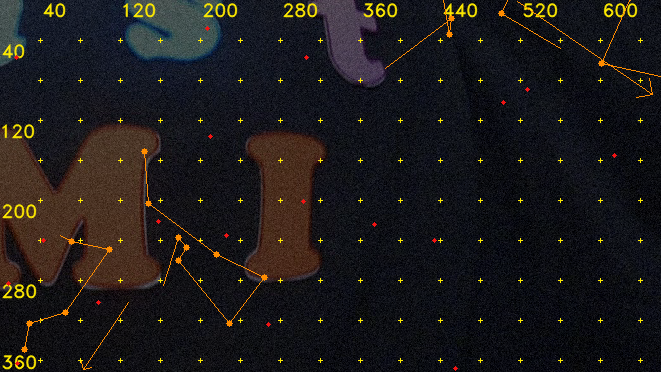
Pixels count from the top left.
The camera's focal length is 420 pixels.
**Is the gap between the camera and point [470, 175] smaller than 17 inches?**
no

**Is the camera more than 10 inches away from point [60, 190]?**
yes

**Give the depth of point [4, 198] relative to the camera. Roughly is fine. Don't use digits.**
twenty-one inches

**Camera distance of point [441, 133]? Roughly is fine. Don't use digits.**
forty inches

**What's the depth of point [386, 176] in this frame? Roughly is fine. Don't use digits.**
thirty-seven inches

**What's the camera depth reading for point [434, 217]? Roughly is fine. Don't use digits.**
thirty-nine inches

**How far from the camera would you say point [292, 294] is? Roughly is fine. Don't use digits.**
thirty-one inches

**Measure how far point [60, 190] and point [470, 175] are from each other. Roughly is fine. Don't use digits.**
thirty-seven inches

